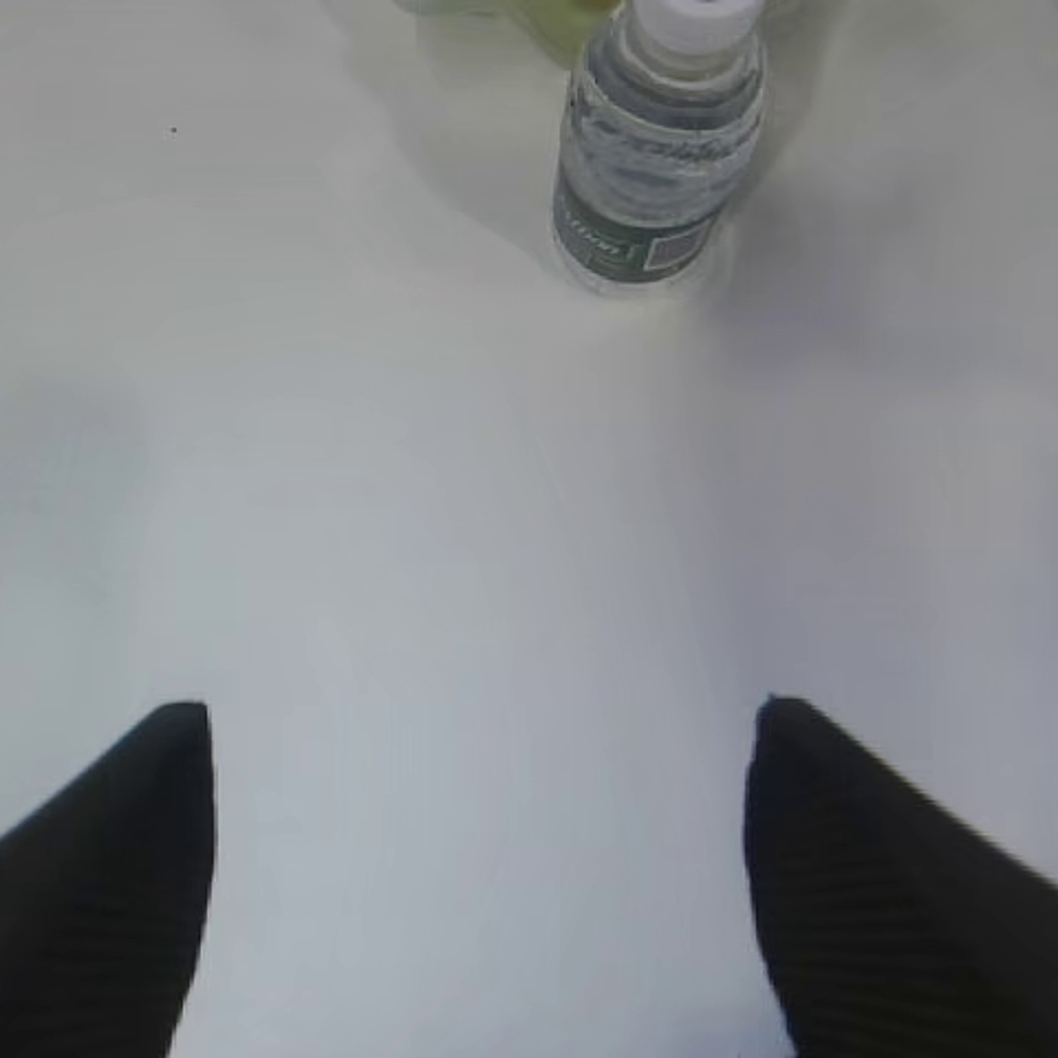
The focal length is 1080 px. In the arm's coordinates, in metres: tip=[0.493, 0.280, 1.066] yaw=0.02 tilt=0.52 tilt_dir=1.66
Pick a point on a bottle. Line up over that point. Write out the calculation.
Bottle: pixel (662, 122)
Going straight down, the gripper lands at: (499, 696)
Gap right in the image ~ 0.044 m
Gap up in the image ~ 0.157 m
Image right, in the arm's axes = (cos(yaw), sin(yaw)) = (cos(0.02), sin(0.02)) = (1.000, 0.020)
Image up, in the arm's axes = (-sin(yaw), cos(yaw)) = (-0.020, 1.000)
Move = gap right * image right + gap up * image up = 0.044 * (1.000, 0.020) + 0.157 * (-0.020, 1.000) = (0.041, 0.158) m
New position = tip + move = (0.493, 0.280) + (0.041, 0.158) = (0.534, 0.438) m
Length of the move = sqrt(0.041**2 + 0.158**2) = 0.163 m
Already lined up (within 0.02 m)? 0.163 >= 0.02, so no
